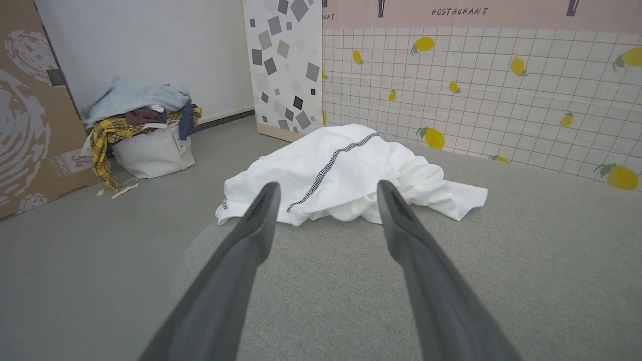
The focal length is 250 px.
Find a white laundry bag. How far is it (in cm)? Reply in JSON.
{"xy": [152, 154], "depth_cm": 113.1}
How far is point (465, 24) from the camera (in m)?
0.816
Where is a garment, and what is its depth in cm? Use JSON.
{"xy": [328, 168], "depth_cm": 34.5}
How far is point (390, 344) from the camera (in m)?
0.208
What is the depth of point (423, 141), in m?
1.059
